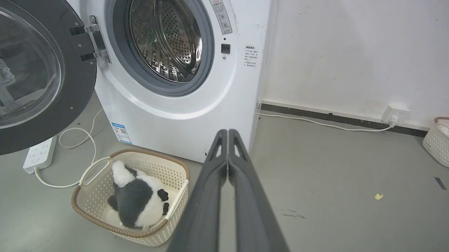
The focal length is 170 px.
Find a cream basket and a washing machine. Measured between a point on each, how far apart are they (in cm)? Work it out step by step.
Cream basket: pixel (161, 166), depth ≈ 60.4 cm
Washing machine: pixel (169, 86), depth ≈ 57.6 cm
Difference in the image plane ≈ 27.7 cm
Depth difference = 60.4 − 57.6 = 2.8 cm
Total distance = √(difference in the image plane² + depth difference²) = √(27.7² + 2.8²) = 27.8 cm
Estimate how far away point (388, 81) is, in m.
0.805
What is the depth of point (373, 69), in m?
0.798
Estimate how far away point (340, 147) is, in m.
0.843
